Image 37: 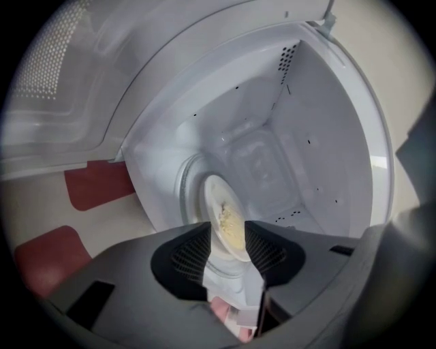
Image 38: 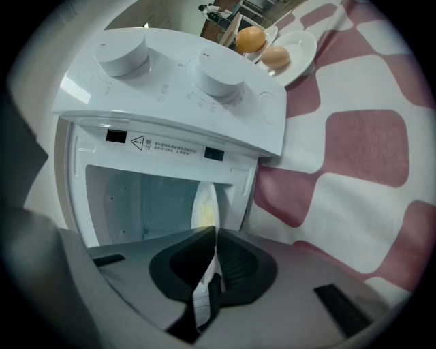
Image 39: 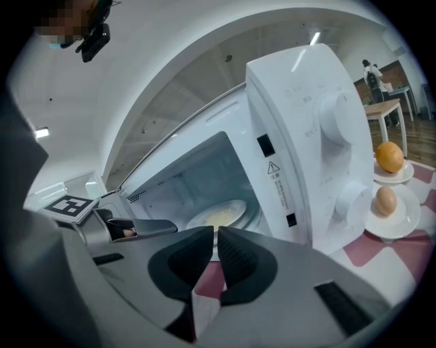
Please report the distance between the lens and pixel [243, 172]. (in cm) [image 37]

roughly 31.7 centimeters

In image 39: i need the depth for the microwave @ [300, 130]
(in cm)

roughly 5.8 centimeters

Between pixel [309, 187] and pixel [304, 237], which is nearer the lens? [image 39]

pixel [309, 187]

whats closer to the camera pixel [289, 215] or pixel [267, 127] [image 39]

pixel [267, 127]

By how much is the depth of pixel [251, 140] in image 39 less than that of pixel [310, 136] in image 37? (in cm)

3.2 centimeters

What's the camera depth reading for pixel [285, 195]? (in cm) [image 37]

roughly 28.8 centimeters

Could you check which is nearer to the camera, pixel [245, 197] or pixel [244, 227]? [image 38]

pixel [245, 197]

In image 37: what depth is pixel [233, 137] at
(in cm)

roughly 28.1 centimeters

